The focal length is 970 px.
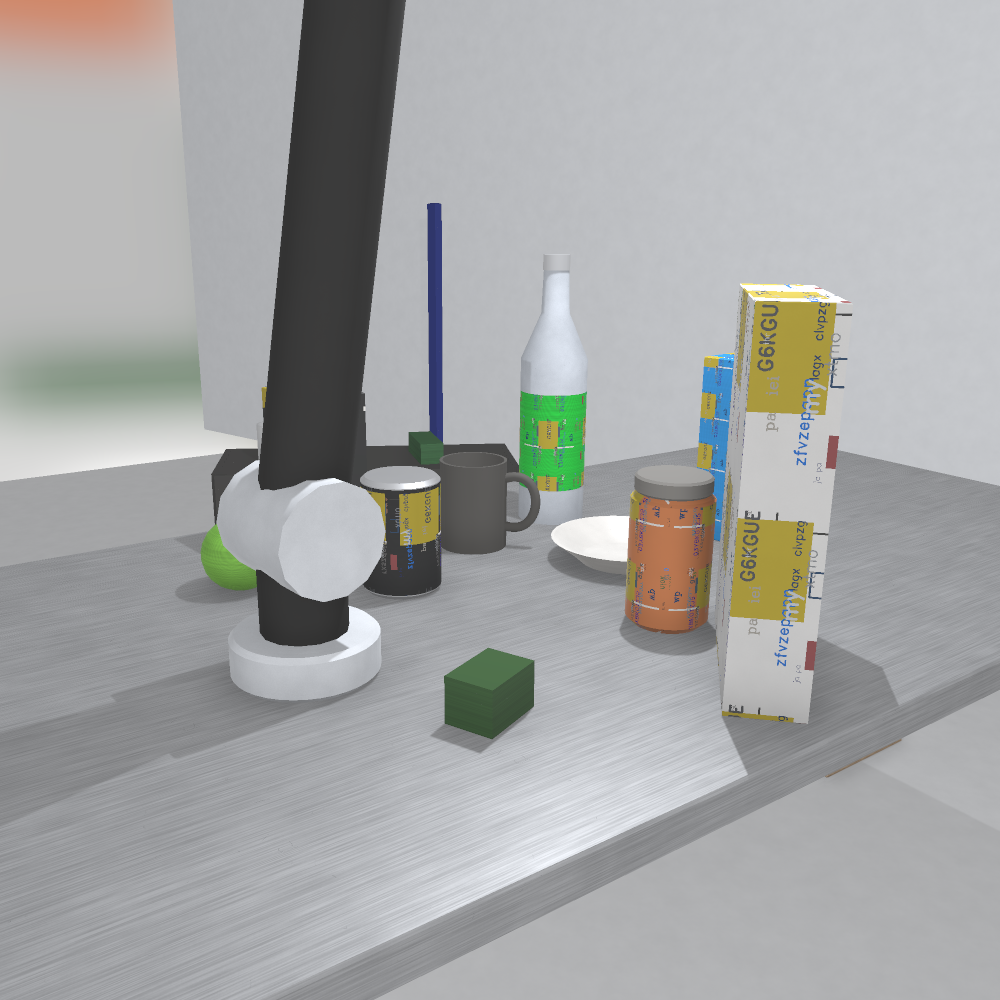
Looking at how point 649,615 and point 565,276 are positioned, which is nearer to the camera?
point 649,615

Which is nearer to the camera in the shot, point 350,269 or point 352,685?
point 350,269

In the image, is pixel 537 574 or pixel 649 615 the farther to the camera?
pixel 537 574

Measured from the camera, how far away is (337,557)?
2.262 ft

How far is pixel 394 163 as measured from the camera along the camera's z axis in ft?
15.680

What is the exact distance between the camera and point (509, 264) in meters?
4.494

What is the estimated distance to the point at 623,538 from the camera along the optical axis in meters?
1.051

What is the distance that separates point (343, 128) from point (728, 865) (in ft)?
5.916

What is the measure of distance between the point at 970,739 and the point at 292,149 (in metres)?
2.471

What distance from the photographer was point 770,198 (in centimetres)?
370.4

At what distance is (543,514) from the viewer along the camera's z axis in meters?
1.117

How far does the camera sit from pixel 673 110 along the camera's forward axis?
12.669 ft

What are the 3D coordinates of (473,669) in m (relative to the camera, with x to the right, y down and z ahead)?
(-0.018, 0.117, 0.673)

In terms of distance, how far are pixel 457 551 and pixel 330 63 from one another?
51.6 cm

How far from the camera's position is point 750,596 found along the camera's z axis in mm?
659

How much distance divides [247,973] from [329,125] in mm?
503

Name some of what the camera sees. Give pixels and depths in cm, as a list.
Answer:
- bottle [553,404]: 108.0 cm
- block [489,692]: 64.4 cm

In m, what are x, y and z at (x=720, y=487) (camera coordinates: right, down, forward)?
(0.239, -0.014, 1.052)
